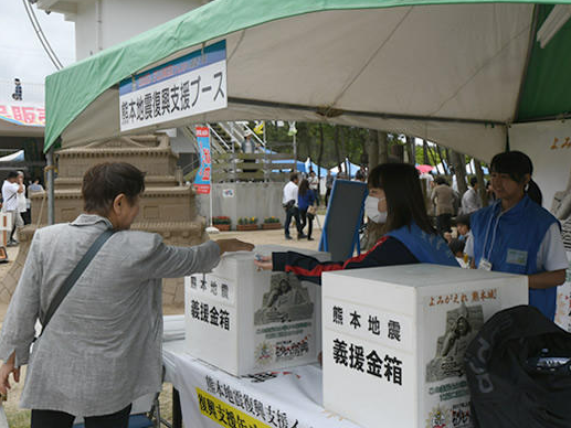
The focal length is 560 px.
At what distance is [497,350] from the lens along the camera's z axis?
1.52m

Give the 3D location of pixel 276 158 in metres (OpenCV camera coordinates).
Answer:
(-0.31, -1.97, 19.81)

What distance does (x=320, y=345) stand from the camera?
8.17 feet

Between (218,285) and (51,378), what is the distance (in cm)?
74

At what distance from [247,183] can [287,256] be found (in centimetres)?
1682

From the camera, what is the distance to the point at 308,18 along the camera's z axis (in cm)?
277

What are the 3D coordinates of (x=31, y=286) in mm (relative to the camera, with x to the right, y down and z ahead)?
(-912, 260, 2002)

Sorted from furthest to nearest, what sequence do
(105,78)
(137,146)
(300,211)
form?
(300,211) > (137,146) > (105,78)

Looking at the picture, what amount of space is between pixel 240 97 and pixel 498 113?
2.12 m

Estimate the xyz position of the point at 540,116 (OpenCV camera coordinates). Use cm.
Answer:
(200, -77, 442)

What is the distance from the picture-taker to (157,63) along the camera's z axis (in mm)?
2644

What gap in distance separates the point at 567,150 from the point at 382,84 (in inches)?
59.7

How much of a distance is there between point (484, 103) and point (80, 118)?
3025 mm

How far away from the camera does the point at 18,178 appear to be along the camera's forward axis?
1329 cm

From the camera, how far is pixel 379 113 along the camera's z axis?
4.51 metres

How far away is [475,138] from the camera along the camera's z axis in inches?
188

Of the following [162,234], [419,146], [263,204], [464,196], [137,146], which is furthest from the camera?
[419,146]

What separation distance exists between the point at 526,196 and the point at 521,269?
383 mm

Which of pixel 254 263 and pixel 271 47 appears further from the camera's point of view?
pixel 271 47

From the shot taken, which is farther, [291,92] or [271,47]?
[291,92]

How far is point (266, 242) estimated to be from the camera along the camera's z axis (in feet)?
48.3

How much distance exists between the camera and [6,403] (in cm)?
445

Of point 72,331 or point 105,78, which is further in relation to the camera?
point 105,78
